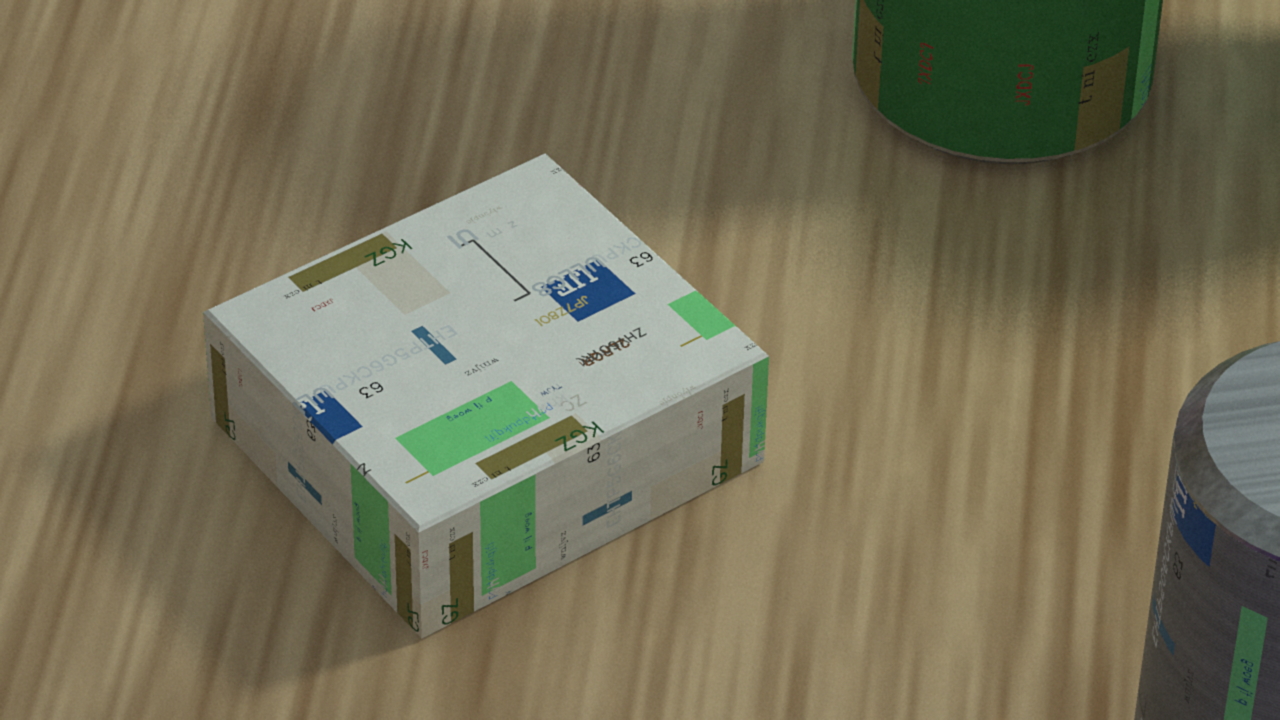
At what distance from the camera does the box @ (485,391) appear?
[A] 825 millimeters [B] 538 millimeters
[A] 825 millimeters
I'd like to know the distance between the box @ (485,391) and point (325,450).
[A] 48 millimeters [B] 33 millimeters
[B] 33 millimeters
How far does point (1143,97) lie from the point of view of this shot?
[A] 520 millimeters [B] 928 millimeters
[B] 928 millimeters
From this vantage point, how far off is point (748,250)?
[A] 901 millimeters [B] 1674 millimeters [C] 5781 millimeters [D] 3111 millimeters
[A] 901 millimeters
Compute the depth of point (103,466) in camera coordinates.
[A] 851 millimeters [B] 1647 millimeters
[A] 851 millimeters
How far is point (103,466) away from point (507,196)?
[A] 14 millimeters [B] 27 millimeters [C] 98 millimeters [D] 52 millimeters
[C] 98 millimeters
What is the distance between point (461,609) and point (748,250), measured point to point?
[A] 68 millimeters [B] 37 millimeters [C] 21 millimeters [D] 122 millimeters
[D] 122 millimeters
